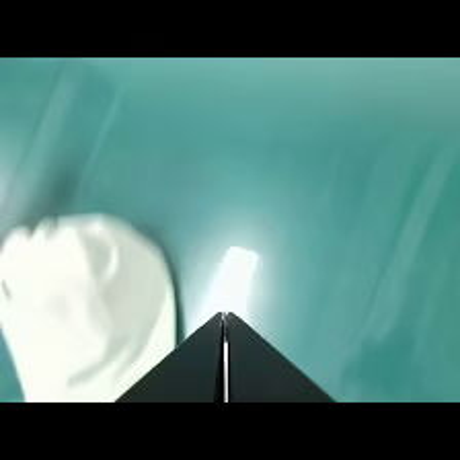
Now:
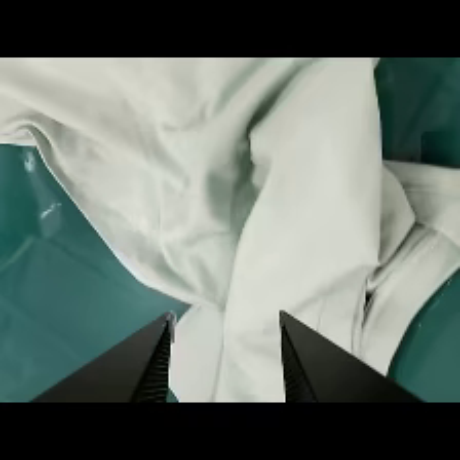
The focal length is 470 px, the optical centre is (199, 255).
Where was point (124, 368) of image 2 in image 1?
on the gripper
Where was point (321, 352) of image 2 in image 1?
on the gripper
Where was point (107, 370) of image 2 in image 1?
on the gripper
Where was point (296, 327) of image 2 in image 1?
on the gripper
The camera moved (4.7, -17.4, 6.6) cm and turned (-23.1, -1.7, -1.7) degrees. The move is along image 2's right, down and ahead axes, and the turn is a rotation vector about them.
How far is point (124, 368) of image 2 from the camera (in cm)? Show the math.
Match in image 1: it moves with the camera, so can't triangulate
Depth ≈ 12.1 cm
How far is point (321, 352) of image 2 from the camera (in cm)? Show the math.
Match in image 1: it moves with the camera, so can't triangulate
Depth ≈ 13.5 cm
